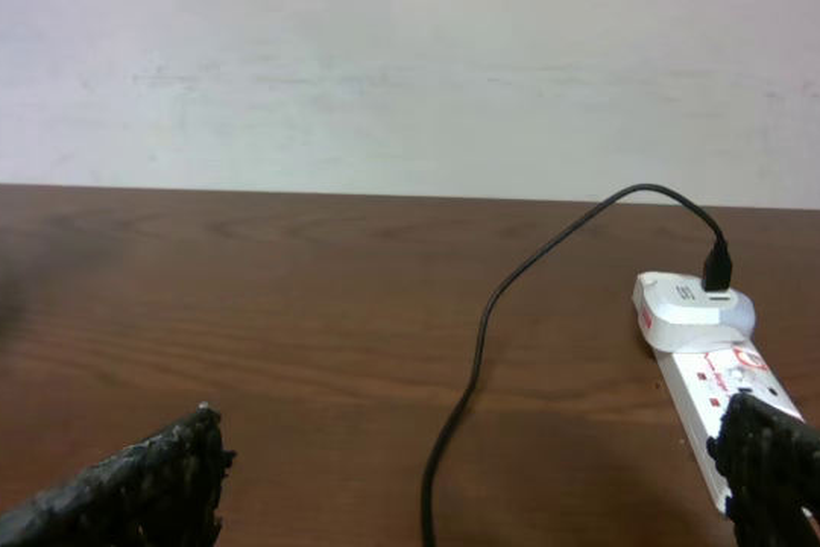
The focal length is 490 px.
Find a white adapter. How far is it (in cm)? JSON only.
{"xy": [697, 321], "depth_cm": 31.6}
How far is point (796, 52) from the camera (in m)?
0.487
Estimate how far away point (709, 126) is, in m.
0.528
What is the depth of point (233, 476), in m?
0.277
